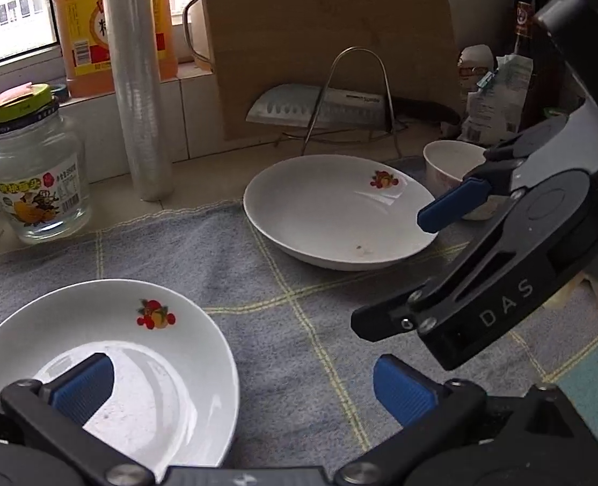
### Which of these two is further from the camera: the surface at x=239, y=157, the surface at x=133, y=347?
the surface at x=239, y=157

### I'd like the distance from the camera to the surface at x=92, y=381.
4.3 inches

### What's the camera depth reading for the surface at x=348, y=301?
12.0 inches

